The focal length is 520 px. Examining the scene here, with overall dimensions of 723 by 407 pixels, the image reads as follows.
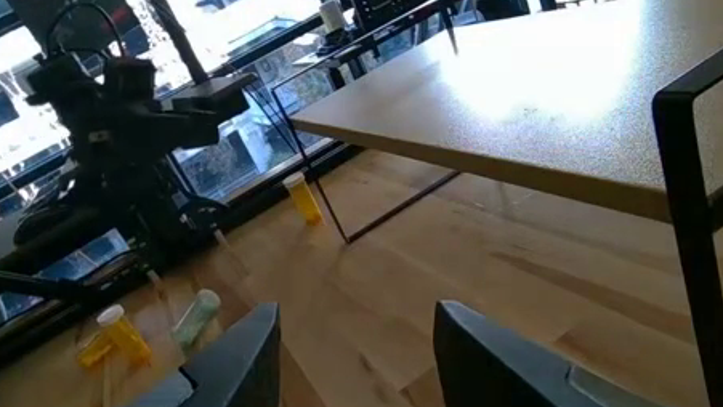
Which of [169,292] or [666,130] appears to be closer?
[666,130]

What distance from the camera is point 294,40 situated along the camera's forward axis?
10.171ft

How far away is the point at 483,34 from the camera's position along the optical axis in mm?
474

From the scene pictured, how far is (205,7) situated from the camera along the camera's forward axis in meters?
2.90

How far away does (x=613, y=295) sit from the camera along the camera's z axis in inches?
13.80

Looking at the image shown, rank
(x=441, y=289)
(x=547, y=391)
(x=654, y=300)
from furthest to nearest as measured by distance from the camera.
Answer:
(x=441, y=289)
(x=654, y=300)
(x=547, y=391)

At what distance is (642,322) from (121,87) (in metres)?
0.54

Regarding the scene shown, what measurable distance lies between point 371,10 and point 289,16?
871 mm

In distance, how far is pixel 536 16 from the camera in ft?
1.46

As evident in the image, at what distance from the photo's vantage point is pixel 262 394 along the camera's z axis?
7.7cm

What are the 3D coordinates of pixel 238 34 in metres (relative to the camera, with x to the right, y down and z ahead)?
(-0.718, -0.973, 2.999)

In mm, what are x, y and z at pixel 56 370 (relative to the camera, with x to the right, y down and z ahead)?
(-360, 197, 571)

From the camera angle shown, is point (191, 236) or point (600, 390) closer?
point (600, 390)

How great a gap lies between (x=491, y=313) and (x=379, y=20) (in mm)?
2191

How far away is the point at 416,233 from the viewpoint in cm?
52.6

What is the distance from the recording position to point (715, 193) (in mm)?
154

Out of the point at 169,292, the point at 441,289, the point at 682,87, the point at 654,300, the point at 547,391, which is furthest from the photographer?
the point at 169,292

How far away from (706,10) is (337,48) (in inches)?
90.84

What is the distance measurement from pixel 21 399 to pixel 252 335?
2.039 feet

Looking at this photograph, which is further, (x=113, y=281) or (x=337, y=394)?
(x=113, y=281)

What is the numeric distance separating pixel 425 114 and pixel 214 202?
513 mm

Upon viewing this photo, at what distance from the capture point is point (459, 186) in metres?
0.58

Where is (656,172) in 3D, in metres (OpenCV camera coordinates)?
(0.094, -0.010, 0.175)
